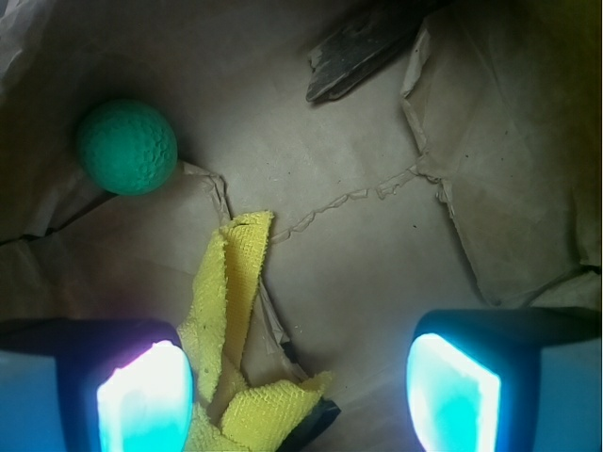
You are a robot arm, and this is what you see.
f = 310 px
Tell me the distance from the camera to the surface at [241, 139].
6.1 inches.

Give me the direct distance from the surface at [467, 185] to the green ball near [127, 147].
6.1 inches.

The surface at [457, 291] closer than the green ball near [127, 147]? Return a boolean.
False

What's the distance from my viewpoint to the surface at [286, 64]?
5.7 inches.

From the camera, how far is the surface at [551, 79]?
5.0 inches.

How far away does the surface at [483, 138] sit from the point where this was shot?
5.8 inches.

